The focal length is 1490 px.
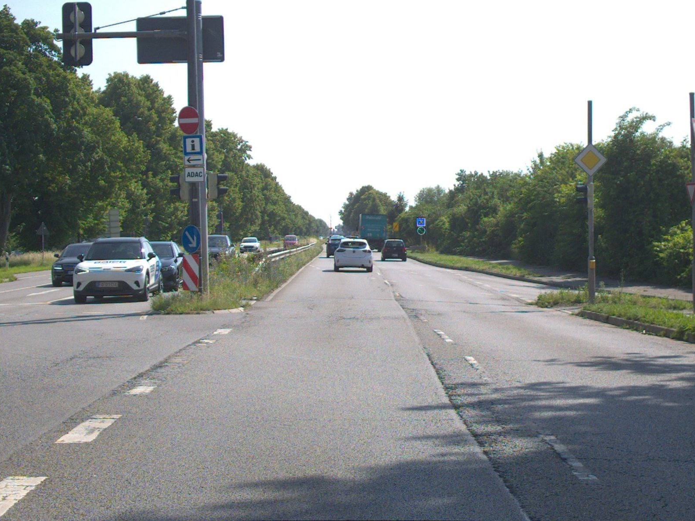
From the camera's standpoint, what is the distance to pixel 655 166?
190 feet

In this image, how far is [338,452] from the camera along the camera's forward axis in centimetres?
1022

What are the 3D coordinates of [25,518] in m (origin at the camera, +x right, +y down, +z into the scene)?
(-1.71, 1.36, 7.90)

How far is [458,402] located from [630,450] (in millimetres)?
3185

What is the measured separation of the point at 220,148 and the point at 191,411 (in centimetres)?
1894

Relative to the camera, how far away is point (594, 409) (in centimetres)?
1251

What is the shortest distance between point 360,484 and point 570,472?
138 centimetres

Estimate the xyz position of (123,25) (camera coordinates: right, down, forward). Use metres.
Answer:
(-4.86, -5.07, 32.27)

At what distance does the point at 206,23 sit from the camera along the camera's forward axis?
31.1 metres

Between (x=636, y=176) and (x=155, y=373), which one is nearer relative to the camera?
(x=155, y=373)

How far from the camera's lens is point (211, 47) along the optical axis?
32108mm

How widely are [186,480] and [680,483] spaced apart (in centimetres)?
302

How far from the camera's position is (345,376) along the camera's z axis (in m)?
15.4

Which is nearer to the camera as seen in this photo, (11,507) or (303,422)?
(11,507)

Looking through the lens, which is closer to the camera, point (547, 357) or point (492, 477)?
point (492, 477)

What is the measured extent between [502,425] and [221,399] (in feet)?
9.84

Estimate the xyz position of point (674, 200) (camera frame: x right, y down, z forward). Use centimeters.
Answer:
(1261, -231, 5735)

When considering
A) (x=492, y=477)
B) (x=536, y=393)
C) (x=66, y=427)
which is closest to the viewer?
(x=492, y=477)

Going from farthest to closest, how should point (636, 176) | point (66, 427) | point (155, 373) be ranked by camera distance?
point (636, 176) > point (155, 373) > point (66, 427)

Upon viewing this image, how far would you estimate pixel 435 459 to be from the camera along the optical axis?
9828 millimetres

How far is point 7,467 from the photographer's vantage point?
952cm

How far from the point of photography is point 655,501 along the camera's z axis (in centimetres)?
828

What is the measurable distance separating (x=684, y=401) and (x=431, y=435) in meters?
3.05
